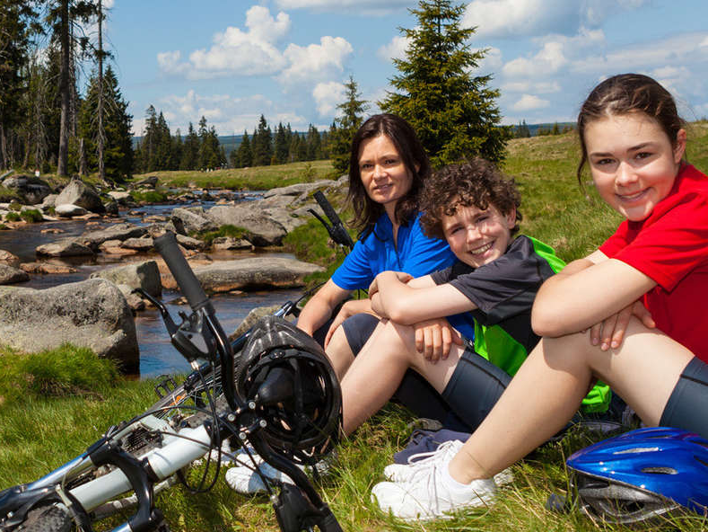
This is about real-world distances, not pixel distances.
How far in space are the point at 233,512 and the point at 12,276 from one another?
1438 centimetres

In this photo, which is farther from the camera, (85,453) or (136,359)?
(136,359)

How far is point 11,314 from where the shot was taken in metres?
9.66

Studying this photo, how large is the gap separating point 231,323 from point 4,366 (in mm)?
4023

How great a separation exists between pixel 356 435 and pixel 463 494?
1248 mm

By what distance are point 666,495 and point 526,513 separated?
501mm

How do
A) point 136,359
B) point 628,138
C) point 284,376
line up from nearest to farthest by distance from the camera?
point 284,376
point 628,138
point 136,359

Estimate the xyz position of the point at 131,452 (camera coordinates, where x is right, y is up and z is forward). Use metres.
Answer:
(-0.75, -0.62, 2.48)

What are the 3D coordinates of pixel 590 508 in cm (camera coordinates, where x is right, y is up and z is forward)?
(75, -77, 257)

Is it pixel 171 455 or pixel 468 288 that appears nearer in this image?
pixel 171 455

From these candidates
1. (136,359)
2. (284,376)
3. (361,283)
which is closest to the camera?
(284,376)

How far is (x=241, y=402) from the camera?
7.03ft

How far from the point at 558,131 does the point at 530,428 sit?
48.3m

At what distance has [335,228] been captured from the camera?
12.5ft

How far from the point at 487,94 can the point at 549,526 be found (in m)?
18.2

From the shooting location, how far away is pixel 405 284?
344 centimetres

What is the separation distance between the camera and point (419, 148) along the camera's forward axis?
4329mm

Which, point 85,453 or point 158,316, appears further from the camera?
point 158,316

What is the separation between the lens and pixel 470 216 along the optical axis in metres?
3.59

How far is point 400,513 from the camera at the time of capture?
2984 mm

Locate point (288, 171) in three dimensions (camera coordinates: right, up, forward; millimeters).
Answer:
(-6686, 9565, 74287)

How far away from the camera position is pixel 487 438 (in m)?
2.81

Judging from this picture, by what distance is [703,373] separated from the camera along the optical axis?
2.49 m
